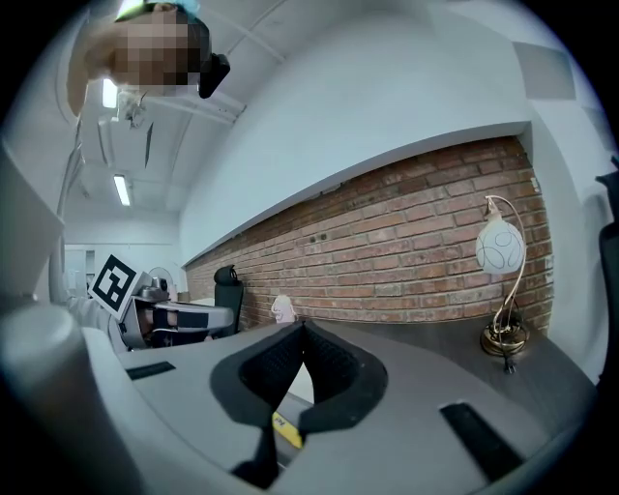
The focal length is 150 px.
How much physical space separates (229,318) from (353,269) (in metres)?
0.59

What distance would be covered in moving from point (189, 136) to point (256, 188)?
183.3cm

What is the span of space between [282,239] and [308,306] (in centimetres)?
45.3

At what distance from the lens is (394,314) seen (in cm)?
54.3

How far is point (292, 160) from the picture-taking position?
71.0cm

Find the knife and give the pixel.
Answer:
(286, 427)

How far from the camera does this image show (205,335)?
16.9cm

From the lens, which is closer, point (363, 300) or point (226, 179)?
point (363, 300)

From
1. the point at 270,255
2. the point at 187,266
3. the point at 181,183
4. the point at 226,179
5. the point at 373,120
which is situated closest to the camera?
the point at 373,120

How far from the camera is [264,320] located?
1089 mm

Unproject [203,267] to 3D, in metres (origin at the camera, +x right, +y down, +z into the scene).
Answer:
(-1.689, 0.290, 2.115)

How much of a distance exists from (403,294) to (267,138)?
121.4 cm

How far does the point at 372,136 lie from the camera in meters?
0.46

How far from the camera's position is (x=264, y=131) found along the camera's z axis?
88.4cm

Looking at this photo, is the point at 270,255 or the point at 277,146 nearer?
the point at 277,146

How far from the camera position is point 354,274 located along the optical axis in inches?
25.97

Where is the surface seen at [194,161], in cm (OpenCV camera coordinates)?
(-187.5, -148.3, 189.1)

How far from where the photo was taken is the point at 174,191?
2.43 metres
